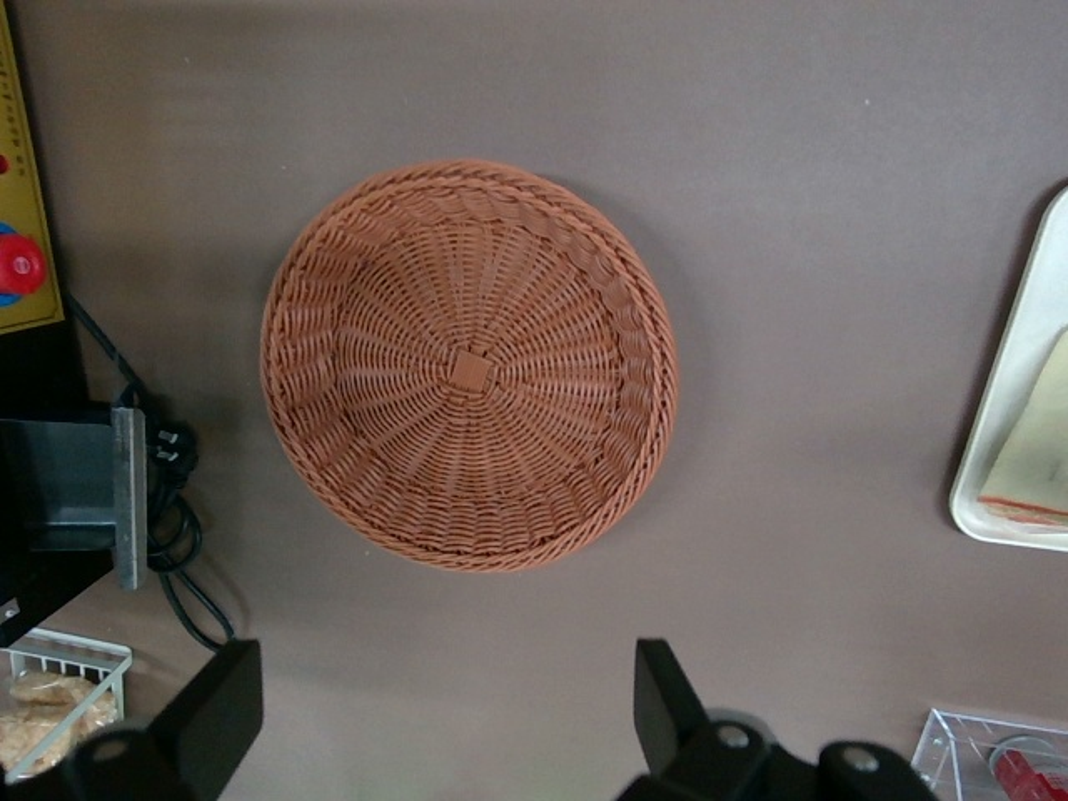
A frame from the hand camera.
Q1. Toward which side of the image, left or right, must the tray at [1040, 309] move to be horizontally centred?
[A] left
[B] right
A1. A

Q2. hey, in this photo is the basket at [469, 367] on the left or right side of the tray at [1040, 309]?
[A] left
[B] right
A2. A

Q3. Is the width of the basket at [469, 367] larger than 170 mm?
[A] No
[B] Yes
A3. B

